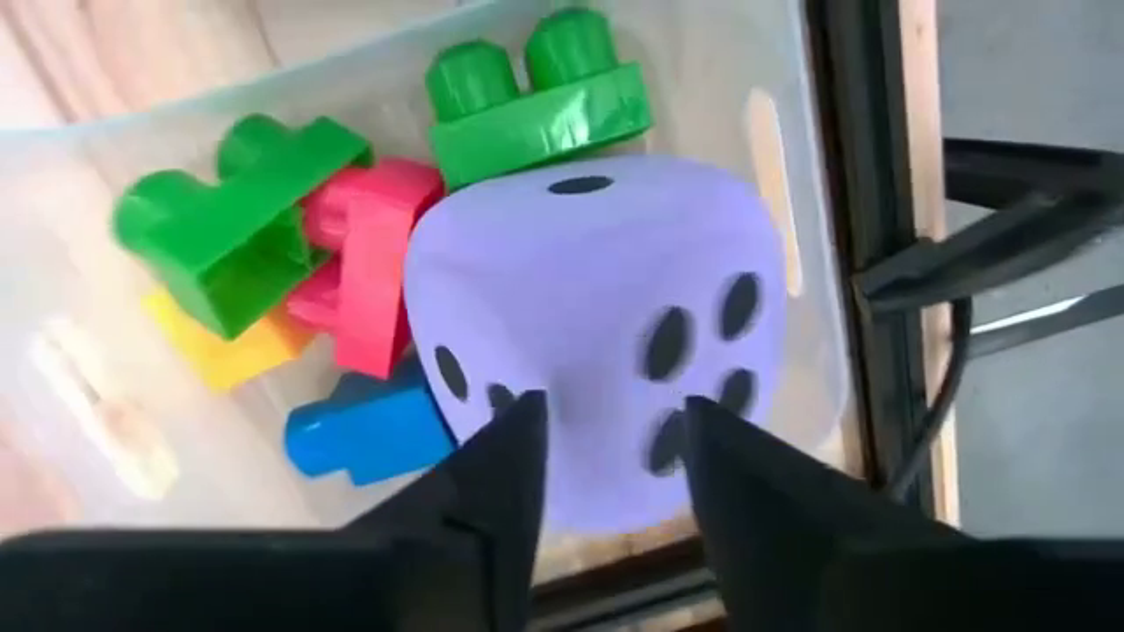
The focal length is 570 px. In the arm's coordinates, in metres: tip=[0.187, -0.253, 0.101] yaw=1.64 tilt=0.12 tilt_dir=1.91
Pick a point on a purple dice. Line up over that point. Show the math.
Purple dice: at (589, 334)
Going straight down, the gripper lands at: (611, 400)
Error right in the picture ≈ -0.005 m
Error up in the picture ≈ 0.013 m
Picture right, in the arm's axes = (cos(yaw), sin(yaw)) = (cos(1.64), sin(1.64)) = (-0.069, 0.998)
Picture up, in the arm's axes = (-sin(yaw), cos(yaw)) = (-0.998, -0.069)
Move = error right · picture right + error up · picture up = -0.005 · (-0.069, 0.998) + 0.013 · (-0.998, -0.069) = (-0.013, -0.006) m
Goal = tip + move = (0.187, -0.253) + (-0.013, -0.006) = (0.174, -0.259) m
Distance to move = √((-0.013)² + (-0.006)²) = 0.014 m
Lined up to begin with (within 0.02 m)? 0.014 < 0.02, so yes
